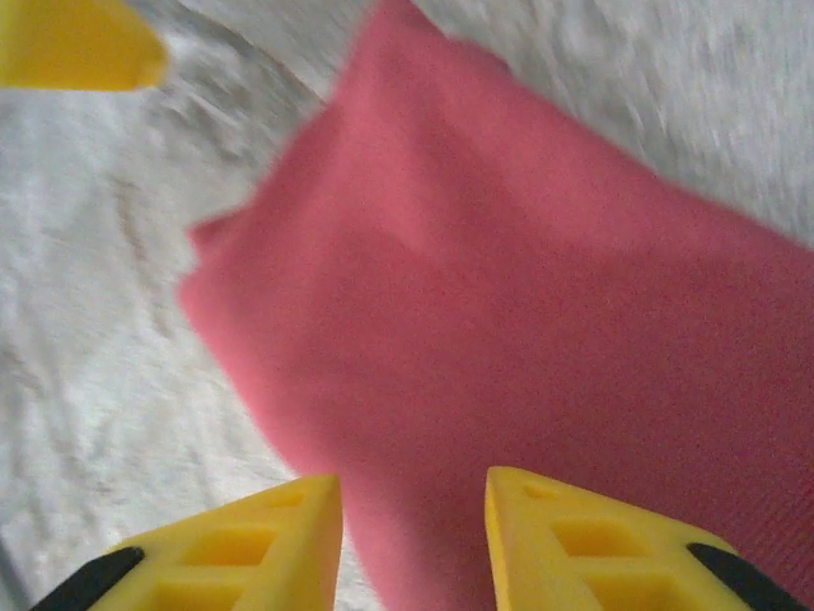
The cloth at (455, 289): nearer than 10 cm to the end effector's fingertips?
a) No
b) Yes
b
